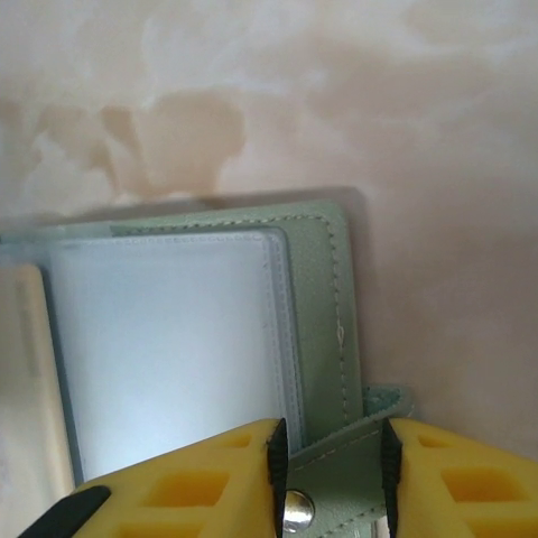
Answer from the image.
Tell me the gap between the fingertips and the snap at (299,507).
1.9cm
